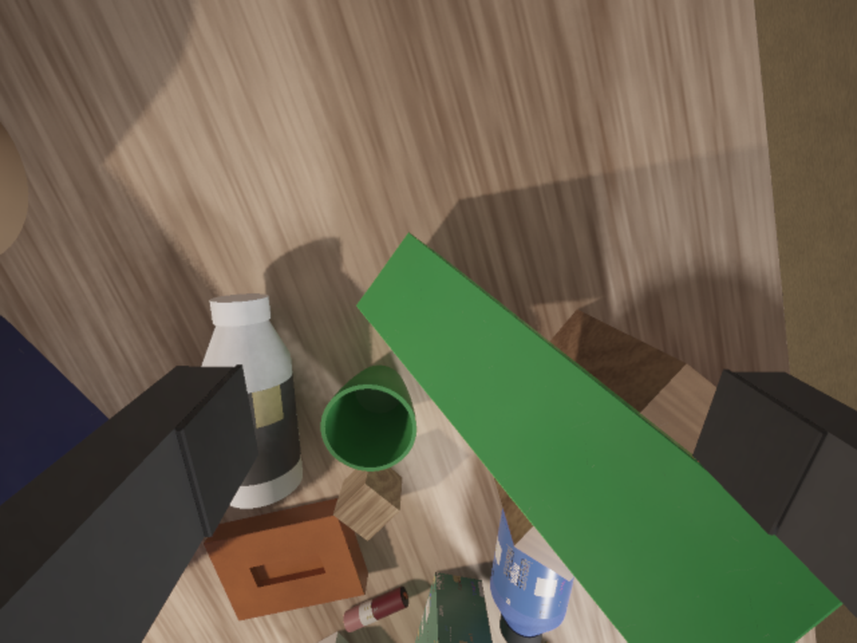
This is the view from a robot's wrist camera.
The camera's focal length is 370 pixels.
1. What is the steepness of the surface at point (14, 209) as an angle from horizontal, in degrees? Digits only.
71
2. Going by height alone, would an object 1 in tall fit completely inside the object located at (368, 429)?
yep
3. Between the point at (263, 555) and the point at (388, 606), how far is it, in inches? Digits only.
4
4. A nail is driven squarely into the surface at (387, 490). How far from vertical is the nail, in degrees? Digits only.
89
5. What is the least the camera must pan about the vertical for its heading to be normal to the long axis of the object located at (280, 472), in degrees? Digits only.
89
